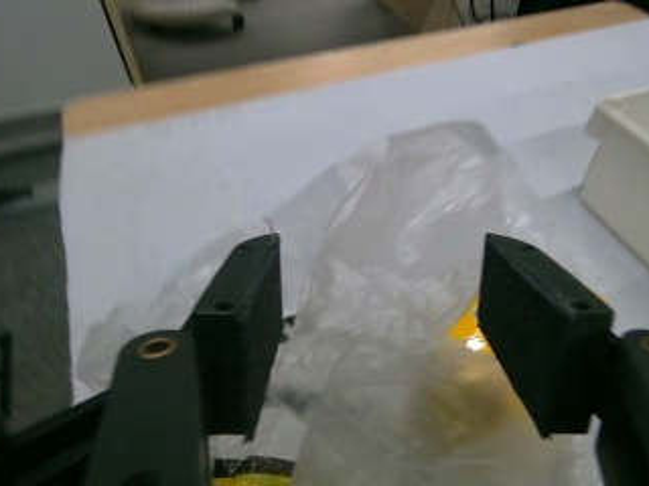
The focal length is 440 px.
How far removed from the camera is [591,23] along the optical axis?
23.51 inches

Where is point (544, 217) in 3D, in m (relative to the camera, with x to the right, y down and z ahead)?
(0.168, -0.019, 0.330)

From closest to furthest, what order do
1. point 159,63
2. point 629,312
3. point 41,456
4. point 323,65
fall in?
1. point 41,456
2. point 629,312
3. point 323,65
4. point 159,63

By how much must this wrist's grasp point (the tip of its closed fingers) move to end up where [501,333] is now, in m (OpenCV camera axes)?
(0.025, 0.012, -0.021)

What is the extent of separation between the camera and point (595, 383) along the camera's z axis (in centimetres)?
7.1

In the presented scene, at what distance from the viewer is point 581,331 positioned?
68 mm

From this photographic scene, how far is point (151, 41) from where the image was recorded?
1732 millimetres

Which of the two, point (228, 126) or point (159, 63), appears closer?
point (228, 126)

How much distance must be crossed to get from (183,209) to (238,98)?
177mm

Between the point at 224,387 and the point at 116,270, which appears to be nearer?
the point at 224,387

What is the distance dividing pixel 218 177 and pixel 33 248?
0.96 m

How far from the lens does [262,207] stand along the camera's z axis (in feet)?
1.13

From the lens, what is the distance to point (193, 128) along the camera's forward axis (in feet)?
1.34

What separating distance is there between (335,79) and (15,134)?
1.27m

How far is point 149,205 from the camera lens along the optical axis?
1.133 feet

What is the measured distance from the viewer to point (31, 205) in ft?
3.90

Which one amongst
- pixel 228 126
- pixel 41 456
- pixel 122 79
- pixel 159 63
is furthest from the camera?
pixel 159 63

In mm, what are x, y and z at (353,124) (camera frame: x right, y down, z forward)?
(28, -112, 415)

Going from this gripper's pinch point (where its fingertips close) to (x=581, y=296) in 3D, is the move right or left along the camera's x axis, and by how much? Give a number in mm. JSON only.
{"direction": "right", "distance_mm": 30}

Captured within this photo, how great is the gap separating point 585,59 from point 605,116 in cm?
26.6

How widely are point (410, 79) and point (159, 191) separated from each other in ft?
0.94

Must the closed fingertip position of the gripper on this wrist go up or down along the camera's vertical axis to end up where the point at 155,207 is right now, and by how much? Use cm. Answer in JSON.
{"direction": "up", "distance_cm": 3.5}

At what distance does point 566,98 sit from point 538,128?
0.07 meters

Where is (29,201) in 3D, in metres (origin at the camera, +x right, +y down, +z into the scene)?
(-0.794, -0.112, 1.200)

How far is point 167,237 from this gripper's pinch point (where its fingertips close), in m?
0.25

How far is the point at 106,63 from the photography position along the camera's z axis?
1300 millimetres

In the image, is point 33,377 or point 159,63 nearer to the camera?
point 33,377
